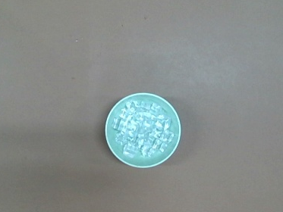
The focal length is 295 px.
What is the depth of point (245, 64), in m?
0.559
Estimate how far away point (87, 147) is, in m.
0.582
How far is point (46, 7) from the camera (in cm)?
55.2
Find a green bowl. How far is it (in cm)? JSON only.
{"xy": [143, 129], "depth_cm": 55.1}
